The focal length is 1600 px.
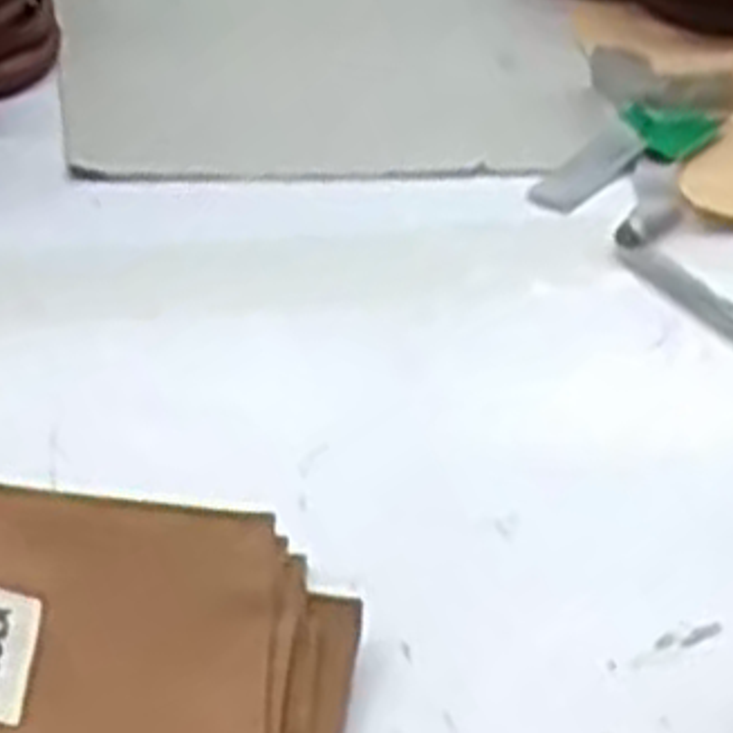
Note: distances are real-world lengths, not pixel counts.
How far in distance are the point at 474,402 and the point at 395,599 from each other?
0.129 meters

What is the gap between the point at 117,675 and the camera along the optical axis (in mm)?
545

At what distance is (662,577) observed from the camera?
0.642 m

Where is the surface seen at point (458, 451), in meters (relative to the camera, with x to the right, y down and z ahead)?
(0.040, 0.037, 0.697)

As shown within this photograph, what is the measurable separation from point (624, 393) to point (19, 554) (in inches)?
11.61

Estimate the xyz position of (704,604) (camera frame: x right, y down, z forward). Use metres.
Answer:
(0.135, 0.095, 0.637)

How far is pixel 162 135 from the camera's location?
0.980m

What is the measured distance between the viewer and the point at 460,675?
597 millimetres

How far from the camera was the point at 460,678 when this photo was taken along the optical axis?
597 mm

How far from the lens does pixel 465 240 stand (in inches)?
32.33

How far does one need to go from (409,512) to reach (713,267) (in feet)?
0.823

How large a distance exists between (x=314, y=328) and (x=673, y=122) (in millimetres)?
296

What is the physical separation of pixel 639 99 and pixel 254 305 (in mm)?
301

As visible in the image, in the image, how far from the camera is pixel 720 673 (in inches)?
24.34

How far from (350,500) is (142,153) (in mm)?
365

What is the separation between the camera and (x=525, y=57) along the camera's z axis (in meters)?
0.996

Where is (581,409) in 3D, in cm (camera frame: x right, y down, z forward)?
(9.7, 2.0, 72.4)

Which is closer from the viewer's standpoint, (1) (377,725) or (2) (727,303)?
(1) (377,725)

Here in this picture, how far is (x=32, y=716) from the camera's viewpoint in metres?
0.529
